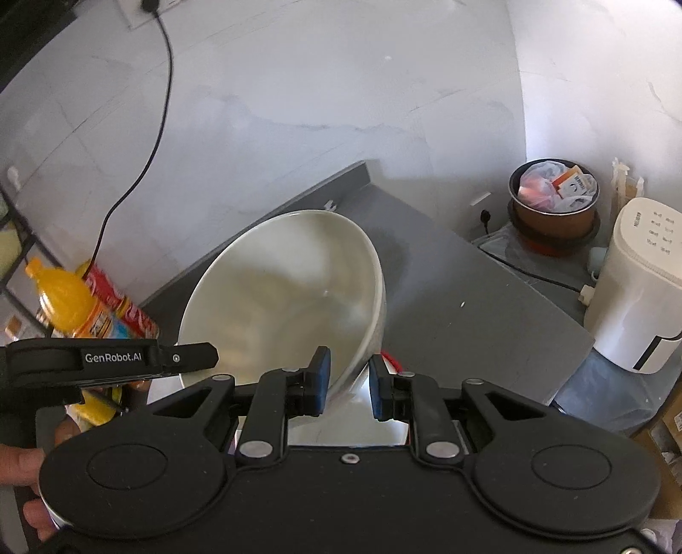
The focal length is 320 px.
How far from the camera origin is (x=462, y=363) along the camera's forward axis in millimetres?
303

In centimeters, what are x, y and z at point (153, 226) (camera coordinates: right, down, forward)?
(-33.5, -9.5, 45.7)

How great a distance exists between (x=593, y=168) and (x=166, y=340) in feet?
3.387

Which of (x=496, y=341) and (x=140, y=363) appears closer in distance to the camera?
(x=140, y=363)

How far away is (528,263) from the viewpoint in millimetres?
626

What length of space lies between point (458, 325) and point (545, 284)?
14.95 inches

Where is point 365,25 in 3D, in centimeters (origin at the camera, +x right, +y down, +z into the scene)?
(2.5, -45.8, 42.8)

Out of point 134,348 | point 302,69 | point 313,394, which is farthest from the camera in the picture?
point 302,69

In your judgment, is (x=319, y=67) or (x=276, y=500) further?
(x=319, y=67)

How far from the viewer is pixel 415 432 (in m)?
0.063

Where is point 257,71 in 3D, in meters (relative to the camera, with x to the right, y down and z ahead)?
(-0.148, -0.334, 0.405)

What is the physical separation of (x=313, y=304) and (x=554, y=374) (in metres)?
0.242

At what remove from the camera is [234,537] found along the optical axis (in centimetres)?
3.3

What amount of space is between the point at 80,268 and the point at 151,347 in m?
0.449

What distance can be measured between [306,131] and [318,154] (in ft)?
0.168

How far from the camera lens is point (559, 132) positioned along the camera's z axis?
637 millimetres

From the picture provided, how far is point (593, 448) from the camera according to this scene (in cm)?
4.6

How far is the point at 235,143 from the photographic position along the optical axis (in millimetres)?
456

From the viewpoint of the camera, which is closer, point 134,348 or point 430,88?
point 134,348

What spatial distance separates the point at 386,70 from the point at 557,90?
459 mm

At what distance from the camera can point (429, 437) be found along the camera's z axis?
6.0 cm

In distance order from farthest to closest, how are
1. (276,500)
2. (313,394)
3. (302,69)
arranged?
(302,69) → (313,394) → (276,500)

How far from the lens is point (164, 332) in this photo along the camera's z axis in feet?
1.639
